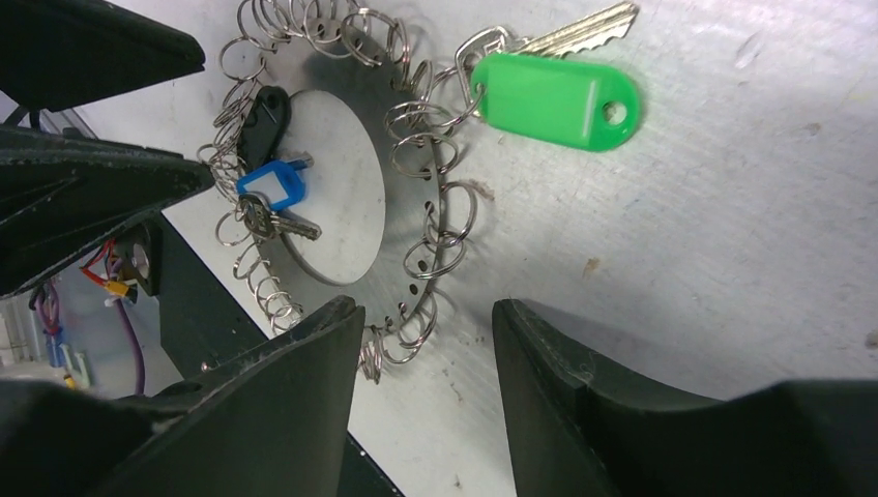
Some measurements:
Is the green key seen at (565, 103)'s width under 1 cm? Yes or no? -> No.
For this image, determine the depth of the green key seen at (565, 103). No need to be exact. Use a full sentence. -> From where the picture was taken, the green key seen at (565, 103) is about 12 cm away.
